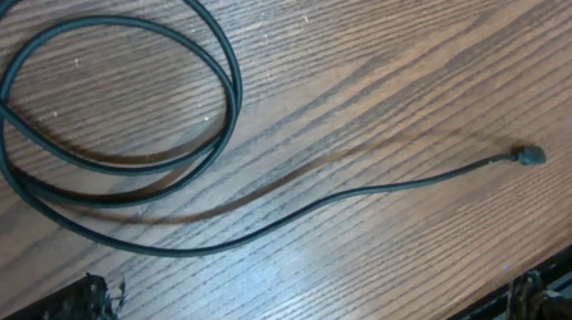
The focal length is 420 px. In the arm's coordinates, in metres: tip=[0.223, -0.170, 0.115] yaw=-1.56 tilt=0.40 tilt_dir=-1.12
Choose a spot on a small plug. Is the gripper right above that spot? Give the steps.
Small plug: pixel (530, 156)
Spot straight below the gripper: (225, 152)
Error right in the picture ≈ 0.202 m
Error up in the picture ≈ -0.020 m
Picture right, in the arm's axes = (cos(yaw), sin(yaw)) = (cos(-1.56), sin(-1.56)) = (0.011, -1.000)
Picture up, in the arm's axes = (-sin(yaw), cos(yaw)) = (1.000, 0.011)
Move = error right × picture right + error up × picture up = 0.202 × (0.011, -1.000) + (-0.020) × (1.000, 0.011) = (-0.018, -0.202) m
Goal = tip + move = (0.223, -0.170) + (-0.018, -0.202) = (0.205, -0.372) m
Distance to move = √((-0.018)² + (-0.202)²) = 0.203 m
Lined up (within 0.02 m)? 0.203 ≥ 0.02, so no
